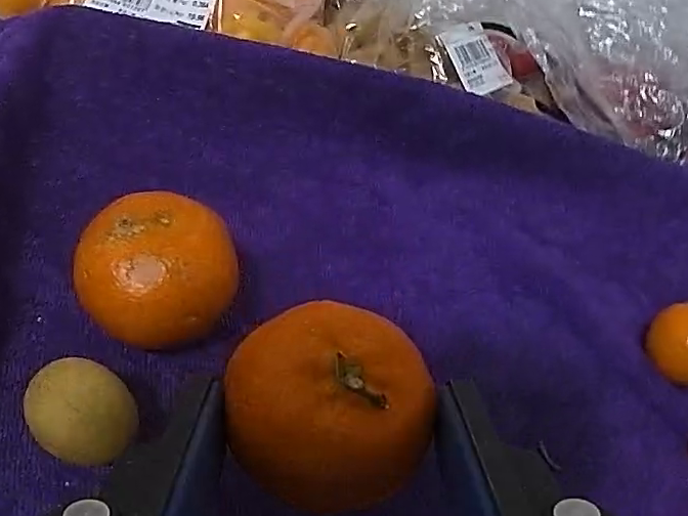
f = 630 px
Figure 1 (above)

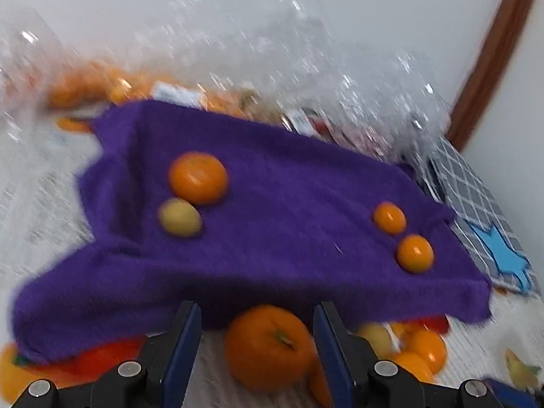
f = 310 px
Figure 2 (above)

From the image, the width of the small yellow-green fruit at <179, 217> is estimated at 2.8 cm.
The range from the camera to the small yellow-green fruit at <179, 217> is 18.7 cm.
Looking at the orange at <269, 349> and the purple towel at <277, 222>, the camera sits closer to the orange.
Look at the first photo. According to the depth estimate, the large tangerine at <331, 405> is 10.3 cm from the camera.
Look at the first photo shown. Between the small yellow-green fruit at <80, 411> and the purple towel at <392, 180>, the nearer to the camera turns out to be the small yellow-green fruit.
